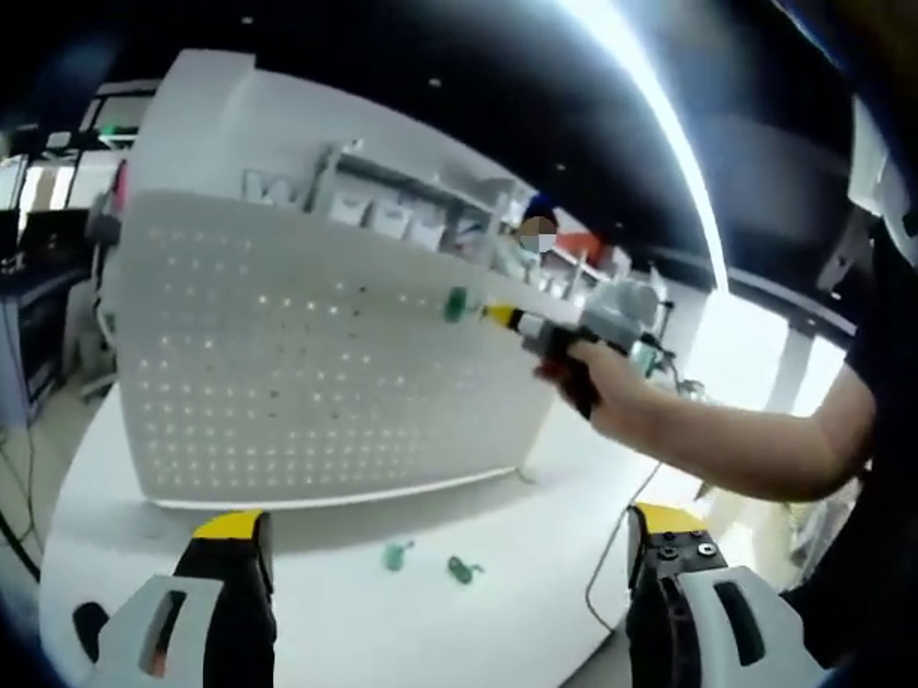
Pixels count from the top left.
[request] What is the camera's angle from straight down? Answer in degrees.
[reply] 79
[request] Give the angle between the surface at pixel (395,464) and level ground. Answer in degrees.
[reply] 89
